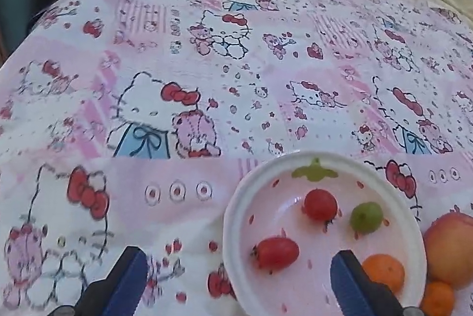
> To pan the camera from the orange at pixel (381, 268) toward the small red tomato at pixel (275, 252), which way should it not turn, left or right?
Right
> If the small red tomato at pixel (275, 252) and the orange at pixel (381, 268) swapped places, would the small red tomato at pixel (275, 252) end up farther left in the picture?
No
